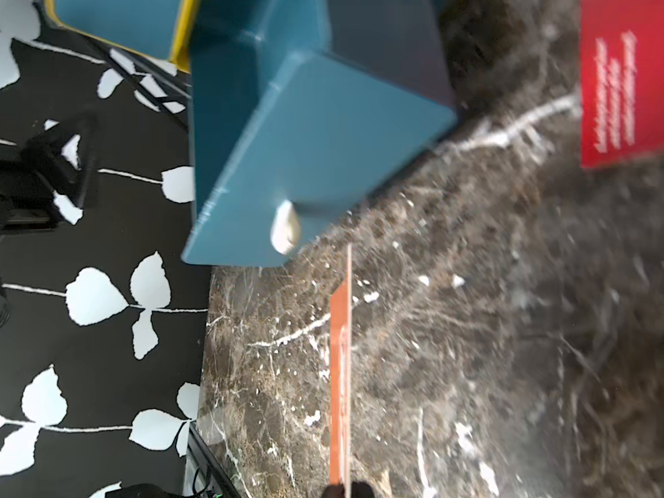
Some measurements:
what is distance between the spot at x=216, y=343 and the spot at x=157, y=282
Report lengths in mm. around 203 mm
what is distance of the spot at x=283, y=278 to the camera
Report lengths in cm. around 44.8 cm
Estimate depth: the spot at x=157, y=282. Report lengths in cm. around 76.7 cm
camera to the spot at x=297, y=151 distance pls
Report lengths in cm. around 16.2 cm
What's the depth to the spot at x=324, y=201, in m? around 0.204 m
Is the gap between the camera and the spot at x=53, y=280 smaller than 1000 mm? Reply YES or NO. YES
